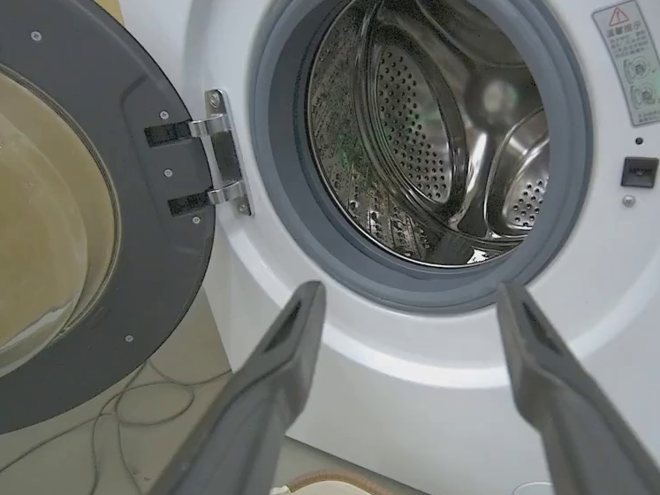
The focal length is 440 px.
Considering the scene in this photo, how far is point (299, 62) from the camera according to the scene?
0.45m

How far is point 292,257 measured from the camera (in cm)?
53.3

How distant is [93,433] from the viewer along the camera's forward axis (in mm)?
843

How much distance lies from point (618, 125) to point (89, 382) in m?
0.58

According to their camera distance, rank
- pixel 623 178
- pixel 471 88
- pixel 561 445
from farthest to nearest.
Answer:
pixel 471 88 > pixel 623 178 > pixel 561 445

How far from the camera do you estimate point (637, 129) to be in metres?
0.27

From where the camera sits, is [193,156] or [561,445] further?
[193,156]

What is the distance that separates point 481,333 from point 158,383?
0.76 meters

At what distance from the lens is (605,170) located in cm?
29.3

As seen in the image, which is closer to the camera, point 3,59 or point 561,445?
point 561,445

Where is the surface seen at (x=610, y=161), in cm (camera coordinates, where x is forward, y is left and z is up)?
(29.0, -20.2, 6.4)

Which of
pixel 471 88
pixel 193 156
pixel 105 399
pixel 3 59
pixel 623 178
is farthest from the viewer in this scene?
pixel 105 399

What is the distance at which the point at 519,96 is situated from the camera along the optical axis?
651mm

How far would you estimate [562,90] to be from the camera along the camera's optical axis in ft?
0.95

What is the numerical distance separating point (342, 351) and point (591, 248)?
12.20 inches

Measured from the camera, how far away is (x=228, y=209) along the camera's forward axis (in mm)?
548

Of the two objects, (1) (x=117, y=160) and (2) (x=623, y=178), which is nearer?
(2) (x=623, y=178)

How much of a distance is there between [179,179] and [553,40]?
1.222ft

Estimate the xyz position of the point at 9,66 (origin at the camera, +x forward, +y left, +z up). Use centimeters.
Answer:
(40.0, 26.0, 14.8)

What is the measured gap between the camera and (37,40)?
40.2 centimetres

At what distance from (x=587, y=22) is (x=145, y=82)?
0.38 m

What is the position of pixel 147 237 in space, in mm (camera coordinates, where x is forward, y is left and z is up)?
(487, 185, 10)

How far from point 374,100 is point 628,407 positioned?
65.5 centimetres
